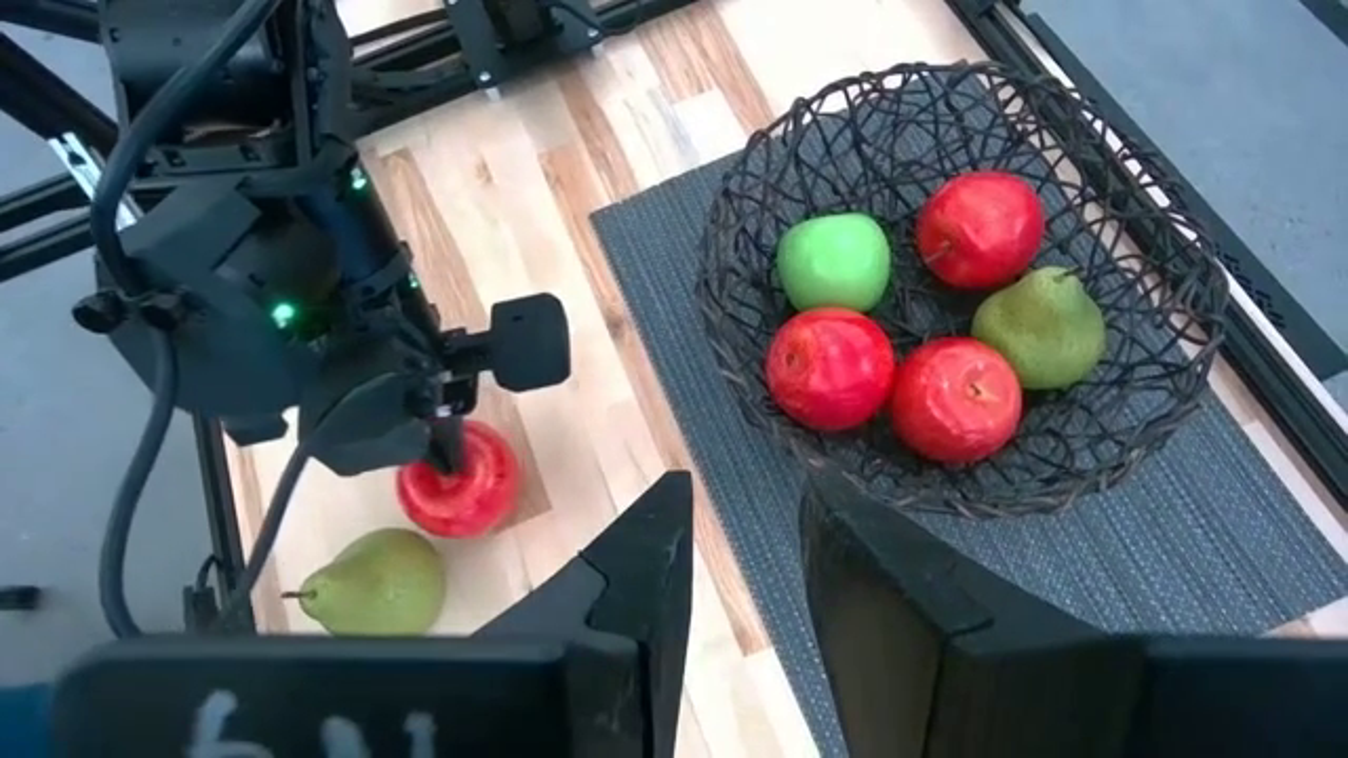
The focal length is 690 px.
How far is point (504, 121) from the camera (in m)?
0.64
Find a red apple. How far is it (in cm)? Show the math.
Position in the image: (830, 350)
Endpoints: (767, 369), (894, 369)
Apparent span = 894 - 767 = 127 px
True span ~ 8.0 cm
Depth = focal length * true span / apparent span = 690 * 8.0 / 127 = 43.5 cm
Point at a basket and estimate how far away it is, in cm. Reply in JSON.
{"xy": [910, 125], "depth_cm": 53.9}
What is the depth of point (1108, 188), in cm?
47.4
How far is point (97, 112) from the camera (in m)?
0.56
